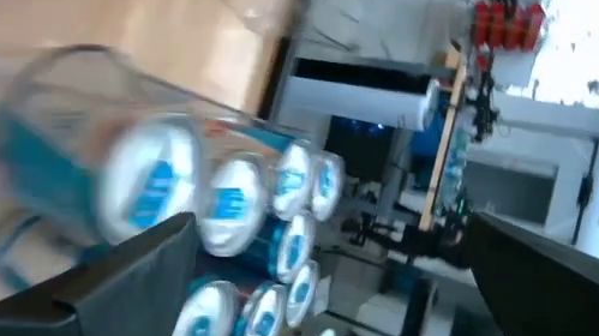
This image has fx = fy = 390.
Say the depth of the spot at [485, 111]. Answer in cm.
About 304.0 cm.
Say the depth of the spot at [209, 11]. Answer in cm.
About 34.1 cm.
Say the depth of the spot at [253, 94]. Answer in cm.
About 43.2 cm.
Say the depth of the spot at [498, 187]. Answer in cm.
About 368.7 cm.
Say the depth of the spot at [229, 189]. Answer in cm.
About 18.4 cm.
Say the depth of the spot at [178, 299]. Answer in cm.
About 9.2 cm.
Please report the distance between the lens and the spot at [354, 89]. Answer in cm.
The spot at [354, 89] sits about 121.8 cm away.
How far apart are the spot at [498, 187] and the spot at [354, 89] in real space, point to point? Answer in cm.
Best guess: 303.6 cm.
